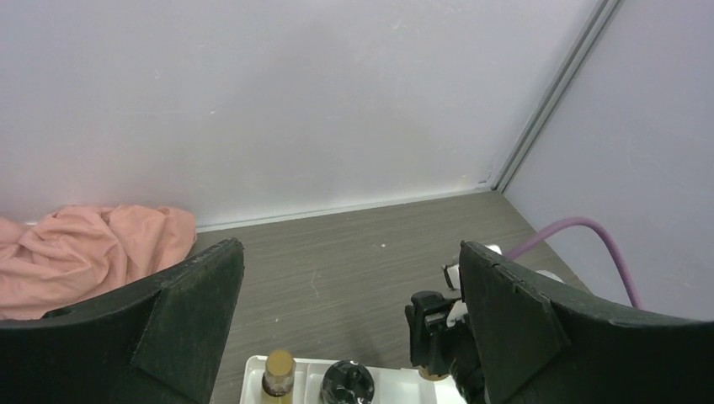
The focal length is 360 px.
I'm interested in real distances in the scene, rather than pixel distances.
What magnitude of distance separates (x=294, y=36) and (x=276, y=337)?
0.452 m

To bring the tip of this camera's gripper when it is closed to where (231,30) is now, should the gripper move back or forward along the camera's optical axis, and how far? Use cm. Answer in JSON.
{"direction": "forward", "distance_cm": 34.2}

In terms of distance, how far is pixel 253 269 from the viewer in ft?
2.111

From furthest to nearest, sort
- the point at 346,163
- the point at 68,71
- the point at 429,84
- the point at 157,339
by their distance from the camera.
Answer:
the point at 346,163
the point at 429,84
the point at 68,71
the point at 157,339

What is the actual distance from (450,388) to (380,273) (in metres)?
0.226

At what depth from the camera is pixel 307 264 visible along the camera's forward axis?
0.671 meters

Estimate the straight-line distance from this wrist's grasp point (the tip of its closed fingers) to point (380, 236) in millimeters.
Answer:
611

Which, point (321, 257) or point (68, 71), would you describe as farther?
point (321, 257)

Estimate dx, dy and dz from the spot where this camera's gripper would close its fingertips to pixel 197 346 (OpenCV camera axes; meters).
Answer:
(-0.044, 0.024, -0.044)

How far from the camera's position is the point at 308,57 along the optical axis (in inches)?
21.92

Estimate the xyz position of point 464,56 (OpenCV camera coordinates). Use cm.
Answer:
(19.6, -27.0, 66.2)

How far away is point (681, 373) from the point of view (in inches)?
2.03

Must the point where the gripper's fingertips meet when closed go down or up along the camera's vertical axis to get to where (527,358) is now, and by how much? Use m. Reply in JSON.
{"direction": "down", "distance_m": 0.021}

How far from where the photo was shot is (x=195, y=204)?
0.665 meters

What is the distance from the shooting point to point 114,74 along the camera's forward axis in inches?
18.68

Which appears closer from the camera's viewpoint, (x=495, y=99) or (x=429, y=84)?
(x=429, y=84)

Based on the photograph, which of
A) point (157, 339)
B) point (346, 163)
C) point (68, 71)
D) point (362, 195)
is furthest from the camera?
point (362, 195)

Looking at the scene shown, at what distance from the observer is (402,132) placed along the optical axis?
733mm

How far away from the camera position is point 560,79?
0.772m

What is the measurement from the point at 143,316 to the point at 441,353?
337 mm

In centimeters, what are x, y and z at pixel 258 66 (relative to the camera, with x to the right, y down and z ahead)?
(-14.5, -20.4, 53.8)

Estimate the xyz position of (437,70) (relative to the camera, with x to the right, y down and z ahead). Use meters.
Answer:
(0.147, -0.244, 0.661)

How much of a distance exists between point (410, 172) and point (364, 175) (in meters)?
0.115

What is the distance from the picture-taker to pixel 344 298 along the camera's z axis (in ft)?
2.081

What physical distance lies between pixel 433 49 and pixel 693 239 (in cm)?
54.7

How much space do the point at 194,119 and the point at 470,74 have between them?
502 millimetres

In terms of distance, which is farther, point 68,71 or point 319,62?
point 319,62
